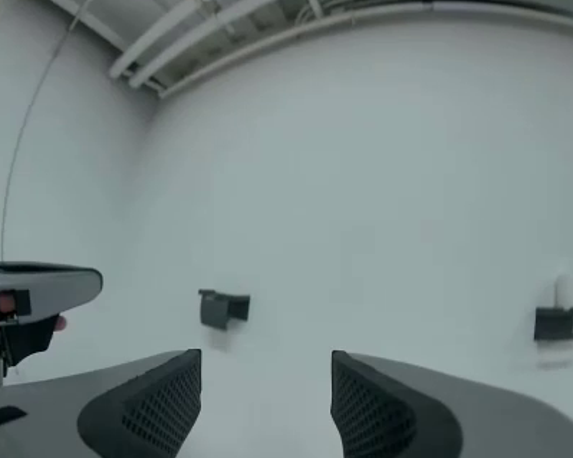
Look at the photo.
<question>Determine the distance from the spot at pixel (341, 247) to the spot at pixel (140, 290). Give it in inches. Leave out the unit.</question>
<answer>42.6</answer>
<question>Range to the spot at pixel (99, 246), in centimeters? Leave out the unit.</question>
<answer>116.6</answer>
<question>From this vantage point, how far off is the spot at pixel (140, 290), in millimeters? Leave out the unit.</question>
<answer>1022</answer>
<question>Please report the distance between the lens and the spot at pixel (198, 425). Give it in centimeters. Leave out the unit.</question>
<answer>67.4</answer>
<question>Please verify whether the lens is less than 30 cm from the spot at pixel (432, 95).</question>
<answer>no</answer>
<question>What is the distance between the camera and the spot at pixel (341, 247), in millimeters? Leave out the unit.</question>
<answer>708</answer>
